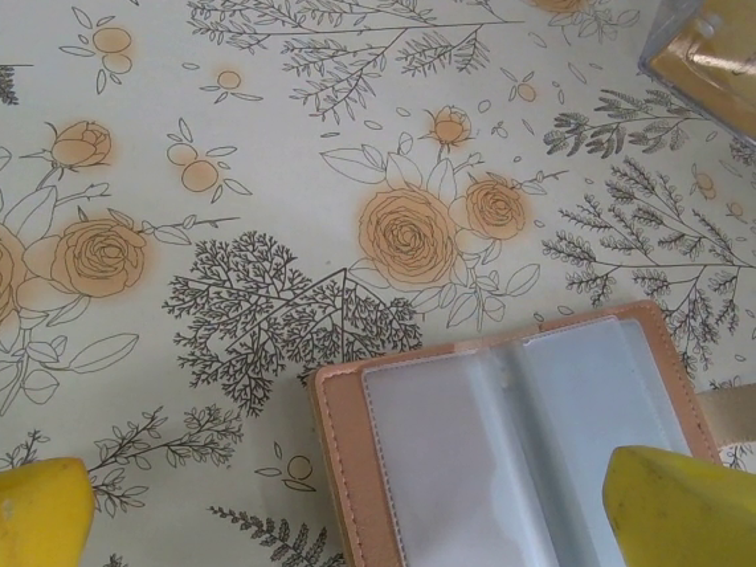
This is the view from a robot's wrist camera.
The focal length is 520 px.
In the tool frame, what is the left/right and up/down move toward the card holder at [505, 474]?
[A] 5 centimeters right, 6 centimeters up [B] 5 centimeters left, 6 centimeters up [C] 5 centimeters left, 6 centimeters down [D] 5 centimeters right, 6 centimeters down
[D] 5 centimeters right, 6 centimeters down
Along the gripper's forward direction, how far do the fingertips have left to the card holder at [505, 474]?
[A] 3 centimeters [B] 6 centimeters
[B] 6 centimeters
